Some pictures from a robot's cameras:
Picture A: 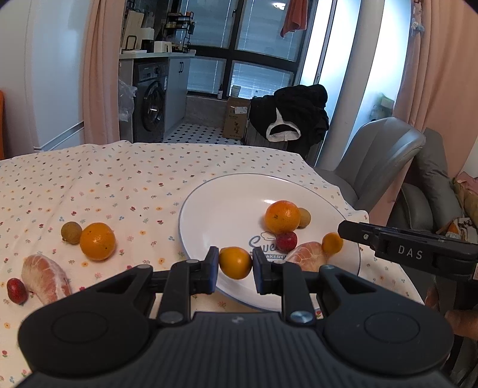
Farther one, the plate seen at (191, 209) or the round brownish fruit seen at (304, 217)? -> the round brownish fruit
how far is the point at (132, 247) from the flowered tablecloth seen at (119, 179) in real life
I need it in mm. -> roughly 145 millimeters
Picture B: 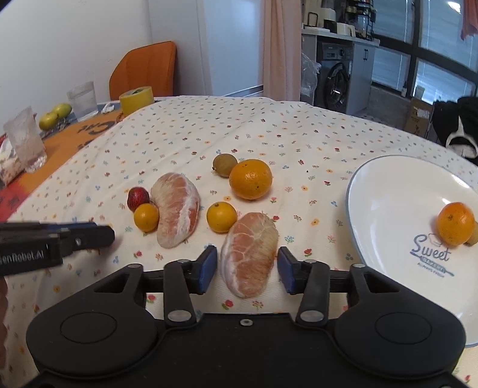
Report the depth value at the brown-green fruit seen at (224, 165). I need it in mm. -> roughly 238 millimeters
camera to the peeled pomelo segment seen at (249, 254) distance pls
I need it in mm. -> roughly 133 millimeters
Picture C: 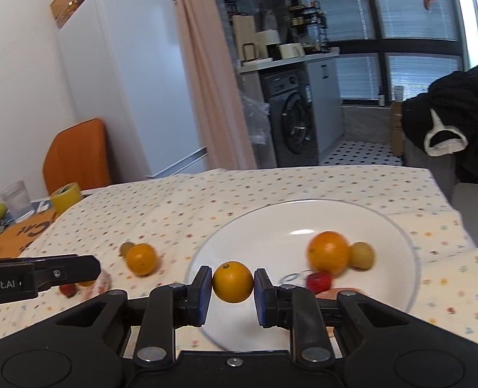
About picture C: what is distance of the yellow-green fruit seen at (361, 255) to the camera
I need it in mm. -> roughly 238 millimeters
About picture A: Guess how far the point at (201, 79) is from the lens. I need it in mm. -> roughly 2454 millimeters
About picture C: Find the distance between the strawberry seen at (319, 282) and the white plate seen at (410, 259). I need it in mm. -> roughly 84 millimeters
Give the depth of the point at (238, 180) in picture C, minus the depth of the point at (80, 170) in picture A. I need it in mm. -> 203 millimeters
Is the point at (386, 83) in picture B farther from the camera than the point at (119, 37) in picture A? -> yes
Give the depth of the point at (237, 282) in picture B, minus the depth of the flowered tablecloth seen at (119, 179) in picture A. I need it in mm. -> -185 millimeters
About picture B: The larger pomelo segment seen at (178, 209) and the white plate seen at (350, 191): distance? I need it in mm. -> roughly 145 millimeters
